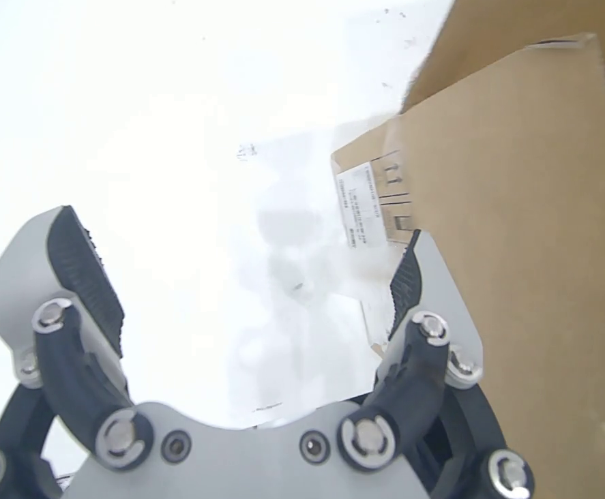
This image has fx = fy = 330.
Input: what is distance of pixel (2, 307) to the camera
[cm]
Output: It's roughly 7.4 centimetres from the lens.
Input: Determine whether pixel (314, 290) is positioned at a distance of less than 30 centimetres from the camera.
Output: No
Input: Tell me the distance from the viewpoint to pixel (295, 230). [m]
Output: Around 0.355 metres.
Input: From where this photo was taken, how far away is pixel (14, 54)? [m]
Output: Looks like 0.294 metres.
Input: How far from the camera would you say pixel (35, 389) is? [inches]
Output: It's about 2.9 inches away.
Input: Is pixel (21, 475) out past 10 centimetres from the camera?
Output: No
